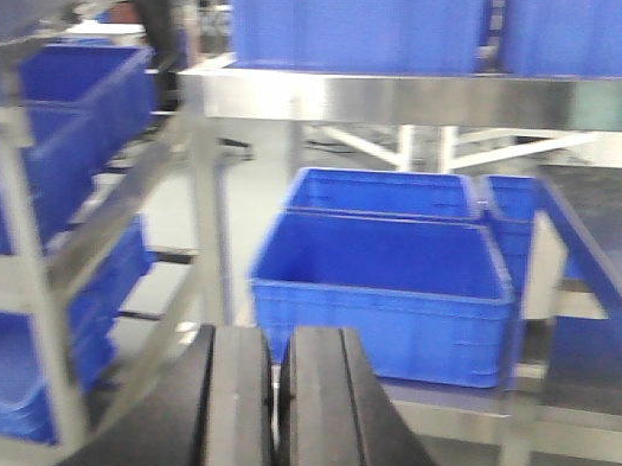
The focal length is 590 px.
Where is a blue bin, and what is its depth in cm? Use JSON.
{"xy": [357, 266], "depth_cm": 120.7}
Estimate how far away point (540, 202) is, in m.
0.65
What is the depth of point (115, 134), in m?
1.15
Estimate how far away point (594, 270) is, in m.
0.51
